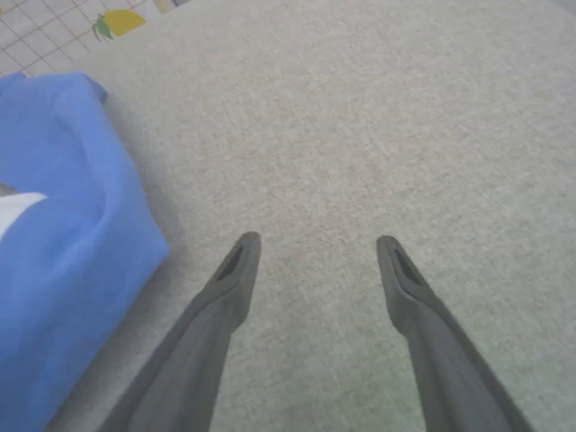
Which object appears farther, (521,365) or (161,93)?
(161,93)

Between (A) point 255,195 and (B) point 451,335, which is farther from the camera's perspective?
(A) point 255,195

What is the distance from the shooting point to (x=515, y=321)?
3.87 inches

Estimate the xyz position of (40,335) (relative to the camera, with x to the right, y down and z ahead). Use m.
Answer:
(-0.086, 0.042, 0.106)

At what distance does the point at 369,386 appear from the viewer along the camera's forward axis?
3.93 inches

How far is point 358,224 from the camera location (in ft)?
0.417

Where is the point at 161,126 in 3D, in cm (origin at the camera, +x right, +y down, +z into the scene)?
(-7.8, -5.6, 18.8)

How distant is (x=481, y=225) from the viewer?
0.115 metres

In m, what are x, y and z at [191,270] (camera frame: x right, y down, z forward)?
(-0.043, 0.024, 0.136)

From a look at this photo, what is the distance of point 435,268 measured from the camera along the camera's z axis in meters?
0.112

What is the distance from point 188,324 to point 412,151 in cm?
12.0

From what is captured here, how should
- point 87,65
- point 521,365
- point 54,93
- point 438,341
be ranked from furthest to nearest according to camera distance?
1. point 87,65
2. point 54,93
3. point 521,365
4. point 438,341

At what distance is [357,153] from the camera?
0.471 feet

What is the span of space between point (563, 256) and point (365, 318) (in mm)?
78

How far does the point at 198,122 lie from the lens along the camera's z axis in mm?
181

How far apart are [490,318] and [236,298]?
0.089 metres

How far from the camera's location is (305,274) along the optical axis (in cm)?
12.2

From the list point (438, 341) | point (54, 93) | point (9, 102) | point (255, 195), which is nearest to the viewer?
point (438, 341)

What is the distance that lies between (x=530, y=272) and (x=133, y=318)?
16.2 cm

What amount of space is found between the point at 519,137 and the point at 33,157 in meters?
0.292

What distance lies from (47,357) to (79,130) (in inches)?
4.36

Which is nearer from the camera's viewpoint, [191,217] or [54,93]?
[191,217]

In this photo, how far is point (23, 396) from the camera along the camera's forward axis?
0.357ft
